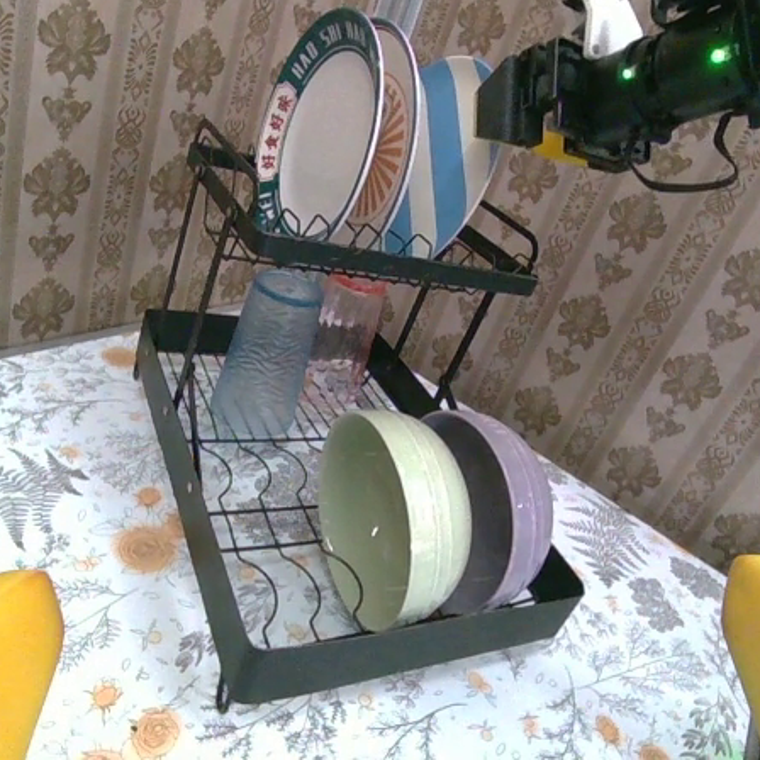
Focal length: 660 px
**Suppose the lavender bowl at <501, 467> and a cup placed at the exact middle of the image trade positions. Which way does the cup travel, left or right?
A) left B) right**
B

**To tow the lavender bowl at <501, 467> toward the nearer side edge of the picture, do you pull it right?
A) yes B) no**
A

